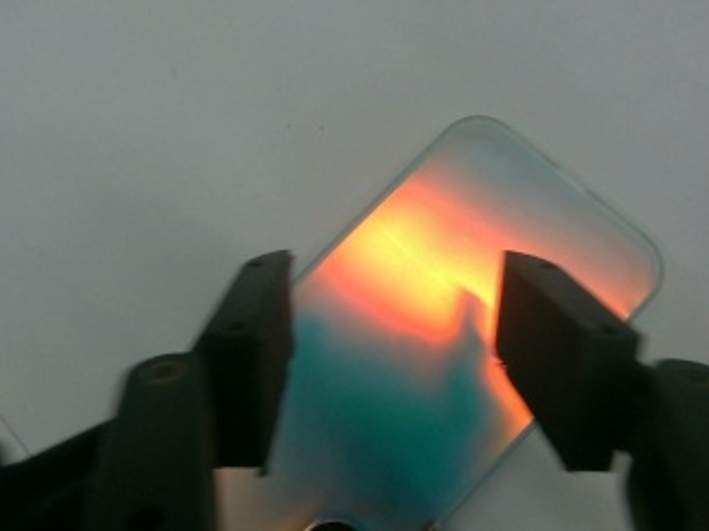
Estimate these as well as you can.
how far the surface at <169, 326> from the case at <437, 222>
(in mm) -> ~89 mm
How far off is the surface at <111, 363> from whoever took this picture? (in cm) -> ~14.8 cm
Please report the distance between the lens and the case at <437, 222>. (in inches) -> ~5.8 in
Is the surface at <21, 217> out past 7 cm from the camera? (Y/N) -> Y
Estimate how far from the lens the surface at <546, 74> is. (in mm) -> ~153 mm
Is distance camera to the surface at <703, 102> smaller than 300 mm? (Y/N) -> Y
